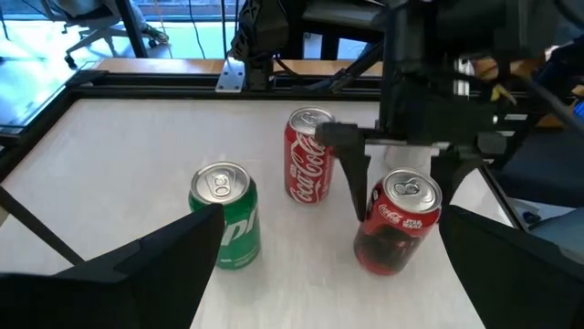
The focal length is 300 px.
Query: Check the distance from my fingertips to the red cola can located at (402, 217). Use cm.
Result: 17.4 centimetres
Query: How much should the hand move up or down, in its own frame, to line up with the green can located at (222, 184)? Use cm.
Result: 5.0 centimetres down
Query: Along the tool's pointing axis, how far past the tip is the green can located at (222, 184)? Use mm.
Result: 150 millimetres
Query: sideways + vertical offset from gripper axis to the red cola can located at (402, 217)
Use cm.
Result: 8.4 centimetres right, then 7.5 centimetres down
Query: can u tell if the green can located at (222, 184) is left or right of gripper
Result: left
